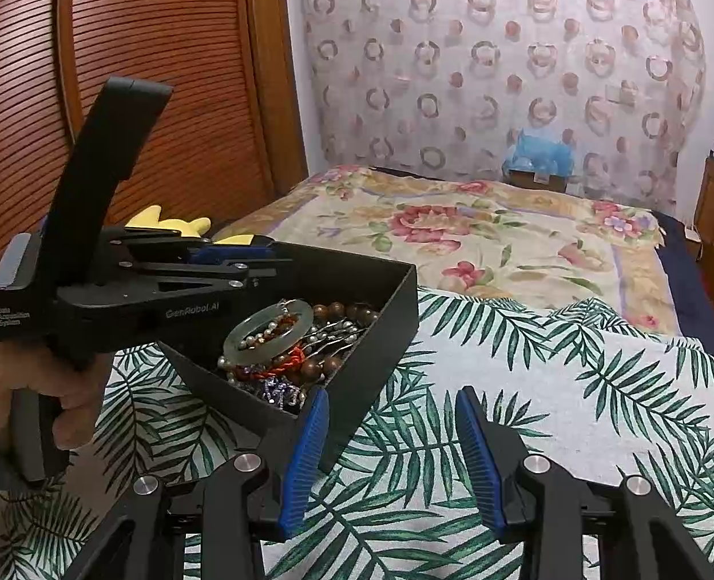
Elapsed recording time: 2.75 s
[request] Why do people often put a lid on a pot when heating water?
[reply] A lid traps heat and steam, so the water boils sooner and less energy is wasted.
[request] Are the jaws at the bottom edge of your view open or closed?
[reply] Open, with nothing between them
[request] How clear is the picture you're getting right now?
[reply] It is fairly clear and evenly lit, though fine details look a little soft and grainy.
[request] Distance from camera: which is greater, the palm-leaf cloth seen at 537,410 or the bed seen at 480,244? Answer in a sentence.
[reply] Of the pair the palm-leaf cloth seen at 537,410 and the bed seen at 480,244, the one farther out is the bed.
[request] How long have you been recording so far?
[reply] I have been recording for 2.75 seconds.
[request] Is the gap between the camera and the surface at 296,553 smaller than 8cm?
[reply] no
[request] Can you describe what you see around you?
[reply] A hand holds a black gripper device at a dark, tilted box filled with beads, bracelets and other jewelry. The box rests on a white cloth with green leaf prints. Behind it are a floral-covered bed, a patterned curtain and brown louvered wooden doors.
